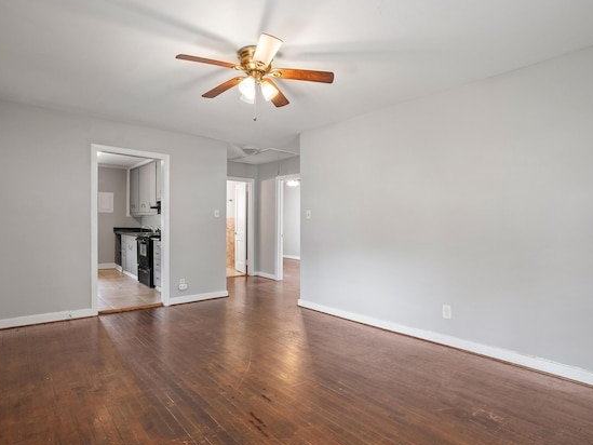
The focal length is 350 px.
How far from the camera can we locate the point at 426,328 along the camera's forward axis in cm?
359

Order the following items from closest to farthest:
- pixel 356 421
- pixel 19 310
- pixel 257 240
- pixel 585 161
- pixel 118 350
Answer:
pixel 356 421 < pixel 585 161 < pixel 118 350 < pixel 19 310 < pixel 257 240

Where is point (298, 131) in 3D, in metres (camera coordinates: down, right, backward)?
(-1.29, 0.03, -4.95)

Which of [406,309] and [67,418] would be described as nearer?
[67,418]

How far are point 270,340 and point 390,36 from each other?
287 centimetres

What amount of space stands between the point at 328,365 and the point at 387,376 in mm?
479

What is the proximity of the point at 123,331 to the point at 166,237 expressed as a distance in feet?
4.92

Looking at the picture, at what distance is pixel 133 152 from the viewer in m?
4.66

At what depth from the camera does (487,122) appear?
3.18 m

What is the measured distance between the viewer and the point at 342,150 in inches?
175

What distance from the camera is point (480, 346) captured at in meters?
3.20

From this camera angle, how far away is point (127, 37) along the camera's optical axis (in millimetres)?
2485

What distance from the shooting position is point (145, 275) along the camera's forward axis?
6424 mm

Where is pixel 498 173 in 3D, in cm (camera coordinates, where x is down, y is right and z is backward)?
(-44, 179, -311)

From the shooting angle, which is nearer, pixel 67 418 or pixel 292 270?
pixel 67 418

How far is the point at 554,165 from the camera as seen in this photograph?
2.81m

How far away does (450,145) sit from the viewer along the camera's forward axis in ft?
11.3

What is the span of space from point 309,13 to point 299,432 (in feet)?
8.29

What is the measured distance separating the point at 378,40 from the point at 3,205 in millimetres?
4143

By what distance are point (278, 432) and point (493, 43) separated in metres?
3.01

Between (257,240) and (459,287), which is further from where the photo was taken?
(257,240)

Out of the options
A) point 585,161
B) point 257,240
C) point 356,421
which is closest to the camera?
point 356,421

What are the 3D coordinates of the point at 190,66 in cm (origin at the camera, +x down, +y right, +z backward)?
(-130, -88, -291)
